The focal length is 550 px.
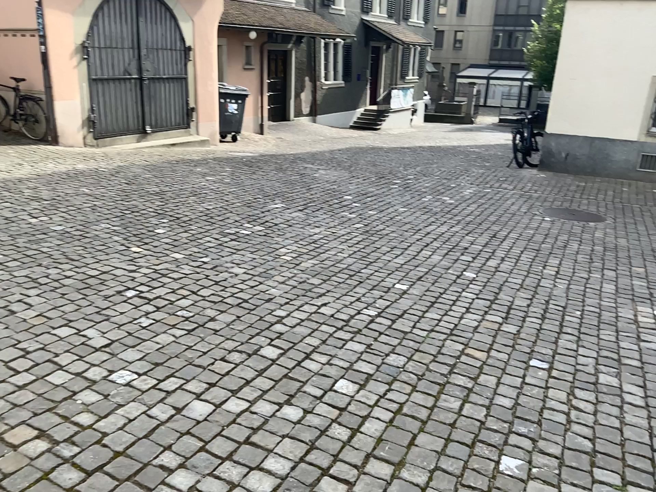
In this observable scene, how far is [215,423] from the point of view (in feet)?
7.31

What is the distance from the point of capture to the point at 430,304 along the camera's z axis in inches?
144

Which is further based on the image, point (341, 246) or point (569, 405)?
point (341, 246)

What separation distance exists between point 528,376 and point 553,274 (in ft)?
6.38

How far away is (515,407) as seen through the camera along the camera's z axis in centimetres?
251

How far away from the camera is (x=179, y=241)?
4559mm

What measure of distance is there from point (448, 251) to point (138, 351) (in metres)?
3.02

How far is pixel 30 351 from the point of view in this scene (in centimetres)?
265

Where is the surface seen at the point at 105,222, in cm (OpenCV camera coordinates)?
(-197, -21, 495)

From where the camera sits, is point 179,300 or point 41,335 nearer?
point 41,335

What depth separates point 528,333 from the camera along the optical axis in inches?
131

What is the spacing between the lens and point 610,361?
304 cm

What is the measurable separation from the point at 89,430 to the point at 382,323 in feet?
5.72

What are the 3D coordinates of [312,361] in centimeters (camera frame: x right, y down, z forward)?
(-5, 58, 277)

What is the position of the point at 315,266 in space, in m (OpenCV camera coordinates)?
(-0.06, 0.16, 4.20)

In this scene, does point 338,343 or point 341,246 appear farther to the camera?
point 341,246

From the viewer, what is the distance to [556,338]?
328cm

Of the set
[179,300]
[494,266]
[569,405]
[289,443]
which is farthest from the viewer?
[494,266]

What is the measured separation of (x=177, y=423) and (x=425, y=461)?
100 centimetres

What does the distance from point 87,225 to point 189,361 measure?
270 cm

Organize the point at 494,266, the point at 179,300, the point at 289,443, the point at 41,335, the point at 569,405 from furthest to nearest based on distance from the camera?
the point at 494,266, the point at 179,300, the point at 41,335, the point at 569,405, the point at 289,443

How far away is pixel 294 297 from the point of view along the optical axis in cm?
356

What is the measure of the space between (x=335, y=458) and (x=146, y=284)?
78.5 inches
